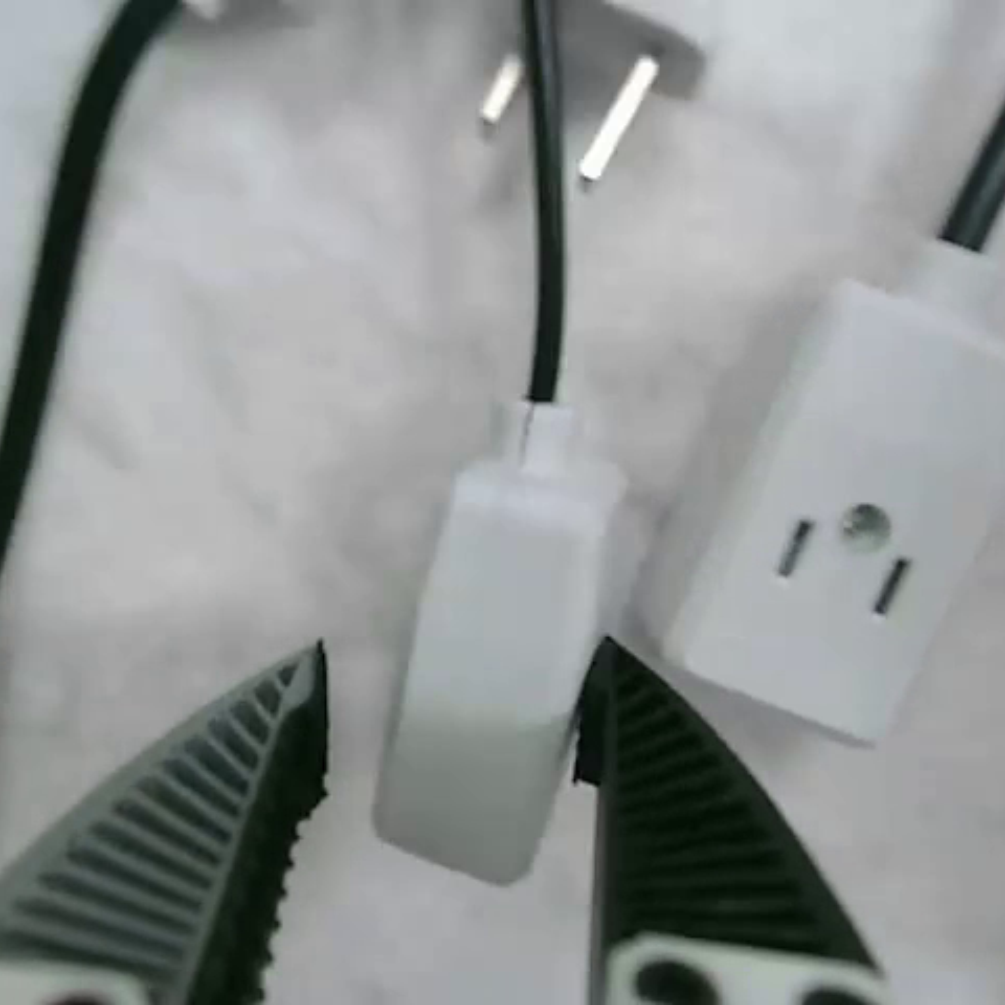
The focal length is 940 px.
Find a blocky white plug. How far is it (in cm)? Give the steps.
Position in the image: (855, 465)
Edge pixels: (739, 692), (962, 249)
Span in pixels = sqrt((962 - 739)^2 + (692 - 249)^2) = 496 px
Actual span ≈ 5.5 cm
Distance = focal length * actual span / span in pixels = 940 * 5.5 / 496 = 10.4 cm
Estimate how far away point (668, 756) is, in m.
0.102
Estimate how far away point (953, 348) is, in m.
0.099
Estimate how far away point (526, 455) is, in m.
0.105
